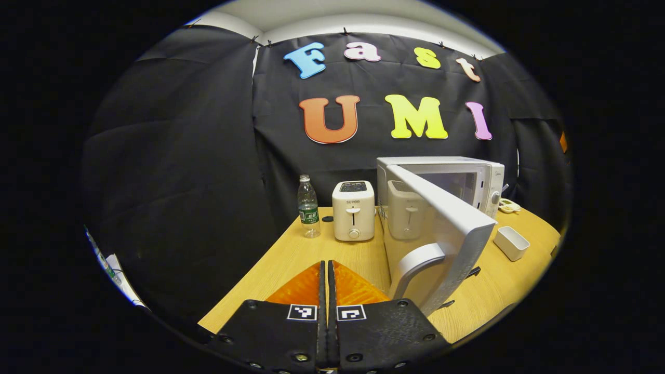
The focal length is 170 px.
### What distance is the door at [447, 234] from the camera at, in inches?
about 3.9 inches

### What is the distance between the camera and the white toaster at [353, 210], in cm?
about 41.8 centimeters

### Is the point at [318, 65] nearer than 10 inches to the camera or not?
no

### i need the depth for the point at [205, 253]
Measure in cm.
about 51.5 centimeters

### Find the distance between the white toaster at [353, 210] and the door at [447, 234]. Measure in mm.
about 323 millimeters

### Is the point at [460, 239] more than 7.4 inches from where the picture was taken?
no

